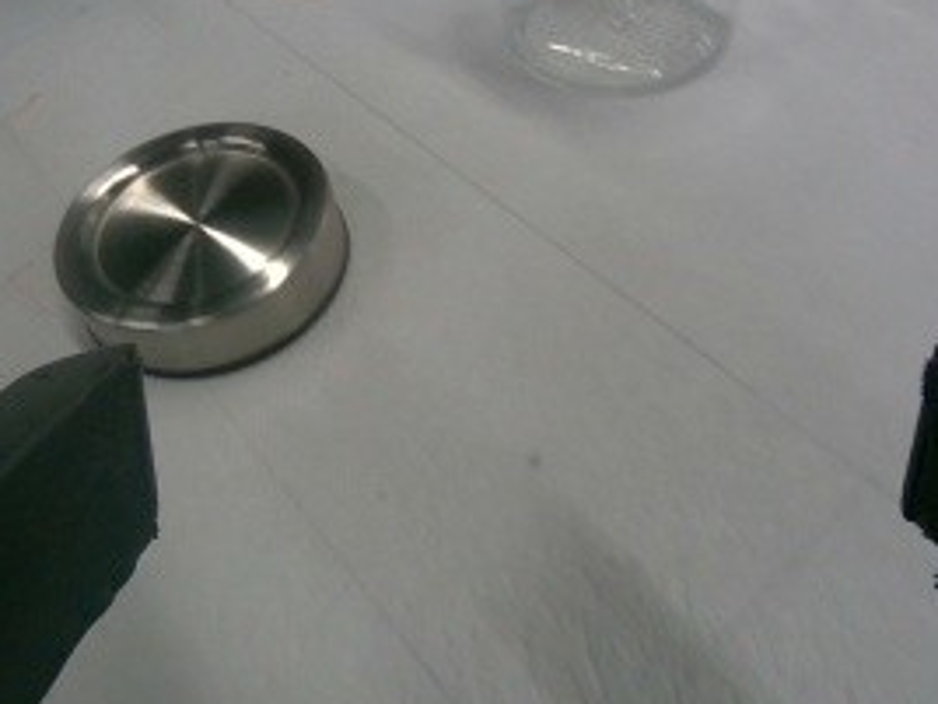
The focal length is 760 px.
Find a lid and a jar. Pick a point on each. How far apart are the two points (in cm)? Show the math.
Lid: pixel (201, 243), depth ≈ 18.9 cm
Jar: pixel (621, 22), depth ≈ 25.6 cm
Offset across the image ≈ 14.5 cm
Depth offset = 25.6 − 18.9 = 6.7 cm
Straight-line distance = √(offset across the image² + depth offset²) = √(14.5² + 6.7²) = 16.0 cm
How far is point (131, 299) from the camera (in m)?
0.179
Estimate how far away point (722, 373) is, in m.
0.174
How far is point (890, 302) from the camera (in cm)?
18.1
